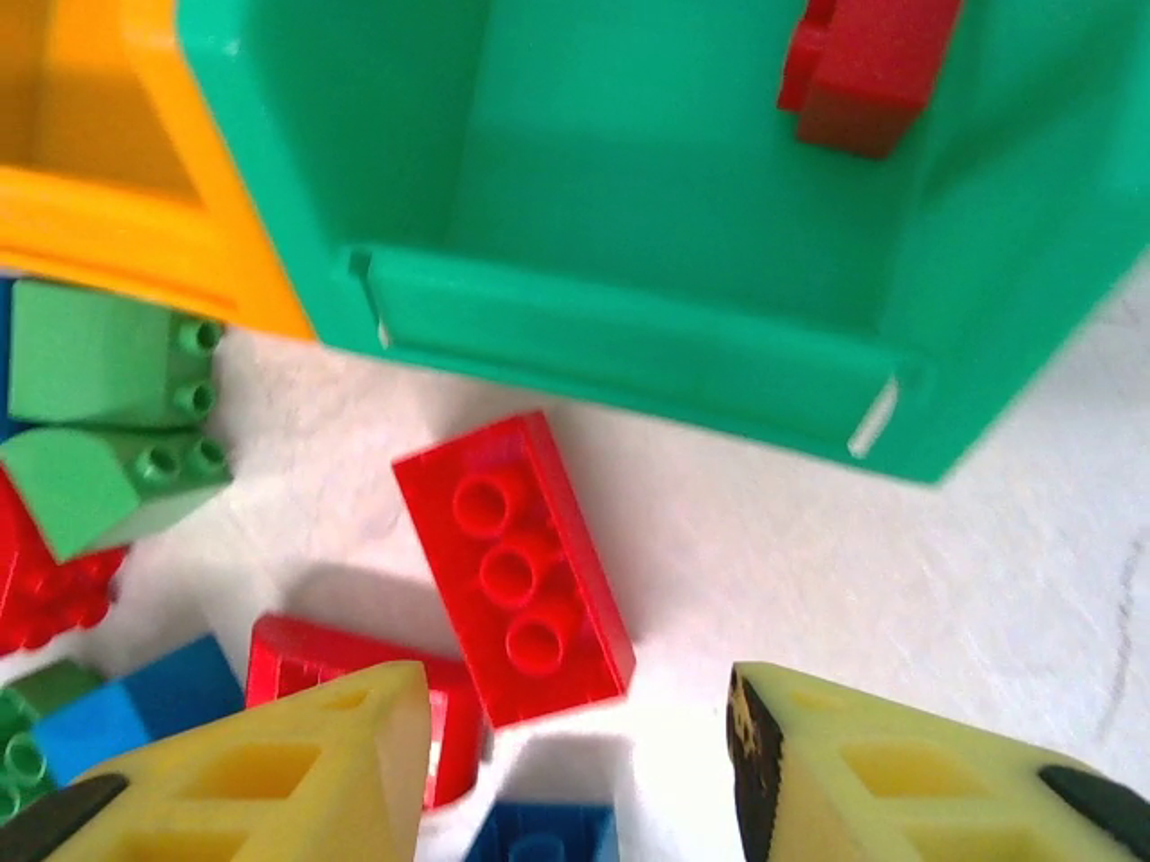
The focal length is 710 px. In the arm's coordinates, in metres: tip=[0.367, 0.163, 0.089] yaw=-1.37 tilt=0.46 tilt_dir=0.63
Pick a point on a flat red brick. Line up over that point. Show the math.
Flat red brick: pixel (513, 566)
Where the gripper would land: (641, 567)
Gap right in the image ≈ -0.027 m
Gap up in the image ≈ 0.003 m
Image right, in the arm's axes = (cos(yaw), sin(yaw)) = (cos(-1.37), sin(-1.37)) = (0.199, -0.980)
Image up, in the arm's axes = (-sin(yaw), cos(yaw)) = (0.980, 0.199)
Move = gap right * image right + gap up * image up = -0.027 * (0.199, -0.980) + 0.003 * (0.980, 0.199) = (-0.002, 0.027) m
New position = tip + move = (0.367, 0.163) + (-0.002, 0.027) = (0.365, 0.190) m
Length of the move = sqrt((-0.002)^2 + 0.027^2) = 0.027 m
Lined up before moving (within 0.02 m)? 0.027 >= 0.02, so no
